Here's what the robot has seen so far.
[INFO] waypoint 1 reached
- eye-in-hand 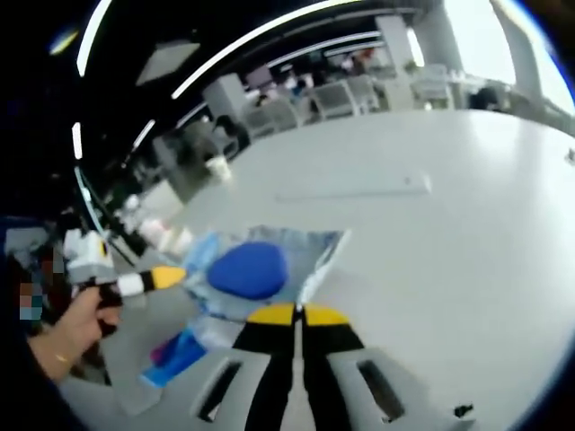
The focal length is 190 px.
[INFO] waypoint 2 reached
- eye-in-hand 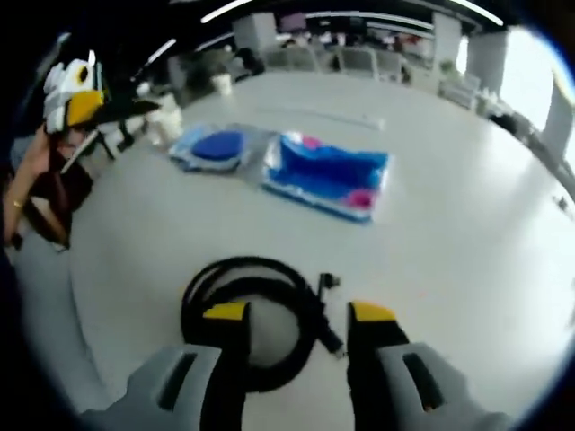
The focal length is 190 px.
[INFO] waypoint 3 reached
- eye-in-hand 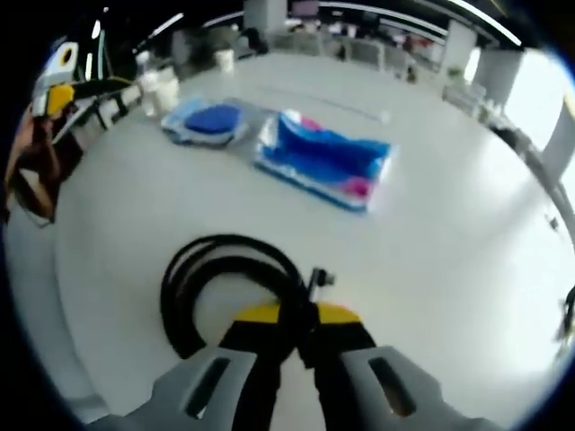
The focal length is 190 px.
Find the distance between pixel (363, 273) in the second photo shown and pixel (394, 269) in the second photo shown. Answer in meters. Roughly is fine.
0.03m
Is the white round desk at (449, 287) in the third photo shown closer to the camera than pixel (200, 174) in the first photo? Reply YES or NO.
YES
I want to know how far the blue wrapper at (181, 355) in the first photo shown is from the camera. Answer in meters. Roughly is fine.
0.15m
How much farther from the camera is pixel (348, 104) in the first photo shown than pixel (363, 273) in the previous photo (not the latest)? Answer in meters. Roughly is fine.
1.58m
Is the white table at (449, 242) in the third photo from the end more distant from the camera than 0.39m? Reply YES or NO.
NO
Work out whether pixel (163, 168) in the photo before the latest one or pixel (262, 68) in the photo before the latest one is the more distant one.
pixel (262, 68) in the photo before the latest one
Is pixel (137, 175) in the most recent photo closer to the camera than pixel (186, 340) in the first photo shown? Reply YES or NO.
NO
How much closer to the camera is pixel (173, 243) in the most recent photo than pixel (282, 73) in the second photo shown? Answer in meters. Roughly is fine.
0.63m
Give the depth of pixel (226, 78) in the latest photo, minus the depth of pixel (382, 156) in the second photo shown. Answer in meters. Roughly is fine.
0.28m
